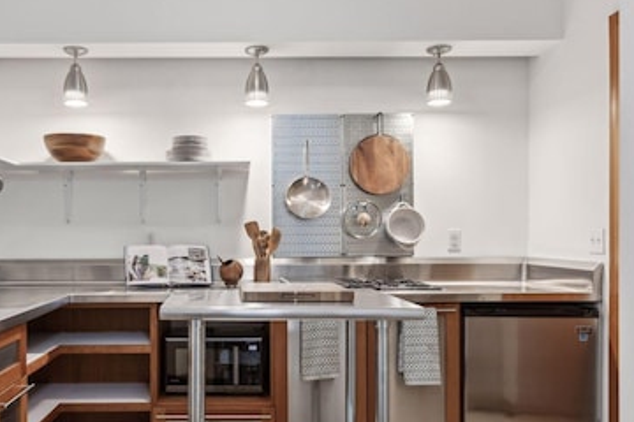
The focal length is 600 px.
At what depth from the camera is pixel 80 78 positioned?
314 cm

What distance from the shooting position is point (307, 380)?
2.89 meters

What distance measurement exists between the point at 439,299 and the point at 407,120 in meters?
1.21

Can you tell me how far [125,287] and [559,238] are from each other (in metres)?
2.38

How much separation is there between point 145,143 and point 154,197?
33 centimetres

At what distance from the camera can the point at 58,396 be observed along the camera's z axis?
272cm

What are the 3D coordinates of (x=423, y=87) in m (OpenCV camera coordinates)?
(0.61, -0.73, 3.75)

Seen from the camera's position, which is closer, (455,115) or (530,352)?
(530,352)

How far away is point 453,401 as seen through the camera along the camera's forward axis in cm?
297

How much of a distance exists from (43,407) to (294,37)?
7.39ft

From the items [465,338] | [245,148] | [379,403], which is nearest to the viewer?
[379,403]

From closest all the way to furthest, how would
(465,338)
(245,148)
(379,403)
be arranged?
(379,403), (465,338), (245,148)

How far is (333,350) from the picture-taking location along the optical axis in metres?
2.91

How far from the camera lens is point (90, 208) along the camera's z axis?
3422mm

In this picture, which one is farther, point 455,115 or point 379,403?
point 455,115

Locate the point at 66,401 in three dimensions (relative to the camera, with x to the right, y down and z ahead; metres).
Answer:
(-1.18, 0.90, 2.63)

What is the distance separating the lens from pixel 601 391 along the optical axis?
9.89ft

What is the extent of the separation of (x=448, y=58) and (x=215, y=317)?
267 cm

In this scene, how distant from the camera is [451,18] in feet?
11.1

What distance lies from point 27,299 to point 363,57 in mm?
2329

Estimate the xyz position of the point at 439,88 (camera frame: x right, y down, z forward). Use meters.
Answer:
(0.64, -0.65, 3.43)

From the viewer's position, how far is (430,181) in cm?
375
